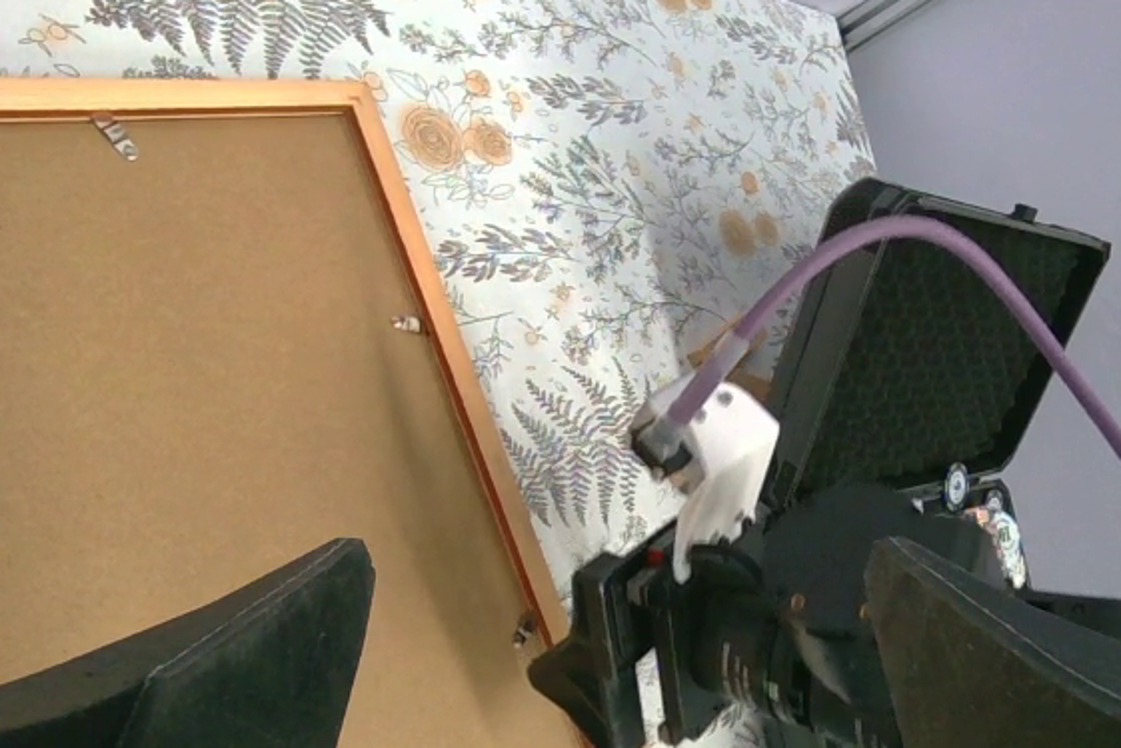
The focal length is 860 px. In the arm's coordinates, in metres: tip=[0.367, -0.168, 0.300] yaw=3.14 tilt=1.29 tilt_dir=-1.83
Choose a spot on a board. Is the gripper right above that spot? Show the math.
Board: at (116, 395)
Spot straight below the gripper: (178, 645)
Offset right in the picture ≈ -0.039 m
Offset up in the picture ≈ 0.100 m
Picture right, in the arm's axes = (cos(yaw), sin(yaw)) = (cos(3.14), sin(3.14)) = (-1.000, 0.002)
Picture up, in the arm's axes = (-sin(yaw), cos(yaw)) = (-0.002, -1.000)
Move = offset right × picture right + offset up × picture up = -0.039 × (-1.000, 0.002) + 0.100 × (-0.002, -1.000) = (0.039, -0.100) m
Goal = tip + move = (0.367, -0.168) + (0.039, -0.100) = (0.406, -0.268) m
Distance to move = √(0.039² + (-0.100)²) = 0.107 m
Lined up (within 0.02 m)? 0.107 ≥ 0.02, so no
